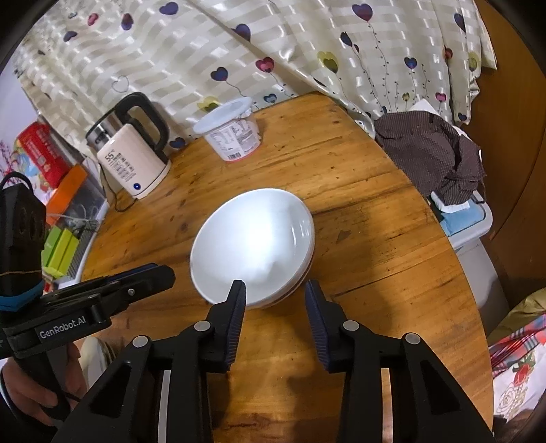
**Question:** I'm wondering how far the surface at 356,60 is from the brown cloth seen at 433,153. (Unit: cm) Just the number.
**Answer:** 31.5

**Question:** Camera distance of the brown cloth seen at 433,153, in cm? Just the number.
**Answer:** 39.5

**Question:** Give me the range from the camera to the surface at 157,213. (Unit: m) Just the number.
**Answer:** 0.377

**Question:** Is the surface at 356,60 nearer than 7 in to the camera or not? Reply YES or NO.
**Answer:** NO

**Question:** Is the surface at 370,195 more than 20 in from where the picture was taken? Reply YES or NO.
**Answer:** NO

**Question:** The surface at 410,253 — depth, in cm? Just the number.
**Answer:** 16.5

